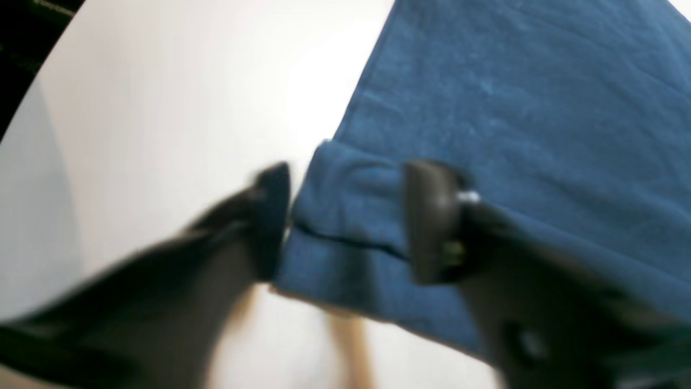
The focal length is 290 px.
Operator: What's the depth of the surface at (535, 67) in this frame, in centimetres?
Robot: 21.3 cm
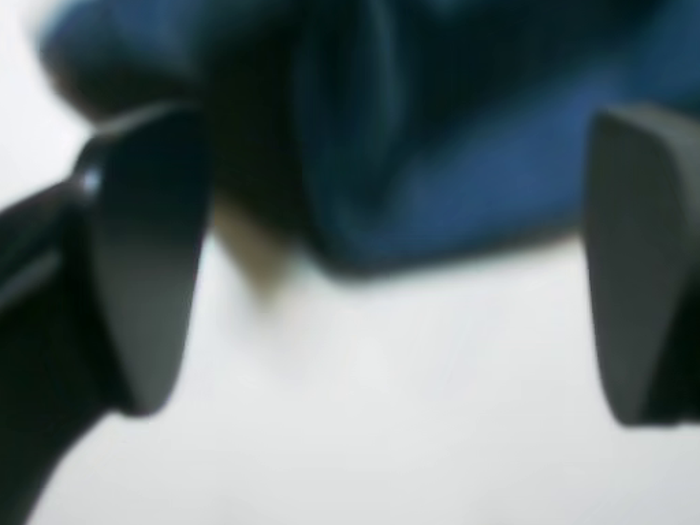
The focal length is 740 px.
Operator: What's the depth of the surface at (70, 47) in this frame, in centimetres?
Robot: 22.9 cm
